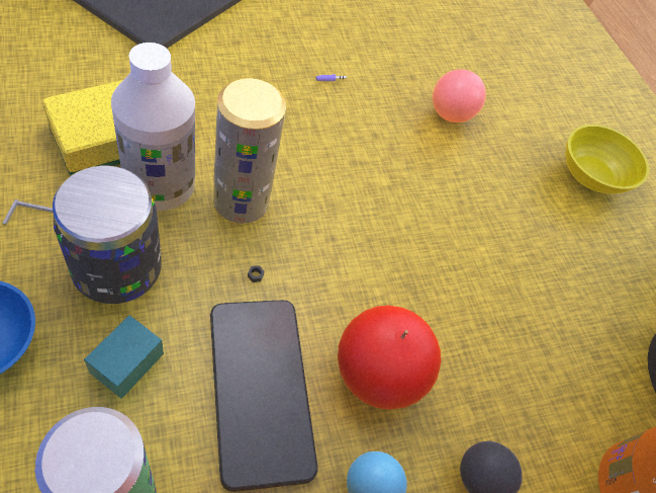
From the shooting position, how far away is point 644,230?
639mm

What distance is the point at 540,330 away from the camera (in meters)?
0.547

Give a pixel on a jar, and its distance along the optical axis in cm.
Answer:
(108, 233), 40.7 cm

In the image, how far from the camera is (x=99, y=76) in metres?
0.614

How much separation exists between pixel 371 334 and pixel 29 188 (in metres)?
0.336

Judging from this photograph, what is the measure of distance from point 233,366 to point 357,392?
0.099 metres

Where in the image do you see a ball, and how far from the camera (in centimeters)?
(459, 95), 63.0 centimeters

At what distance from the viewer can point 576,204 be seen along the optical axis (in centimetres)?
64.1

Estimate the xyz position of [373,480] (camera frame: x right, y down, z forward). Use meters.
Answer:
(0.031, 0.160, 0.407)

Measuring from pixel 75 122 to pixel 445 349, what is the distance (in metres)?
0.388

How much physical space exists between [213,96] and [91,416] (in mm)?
409

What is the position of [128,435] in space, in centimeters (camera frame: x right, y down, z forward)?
(-10.4, 9.8, 30.3)

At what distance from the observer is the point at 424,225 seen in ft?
1.929

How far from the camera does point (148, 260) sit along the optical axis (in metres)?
0.454

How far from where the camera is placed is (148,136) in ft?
1.497

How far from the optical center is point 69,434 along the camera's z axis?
0.977ft
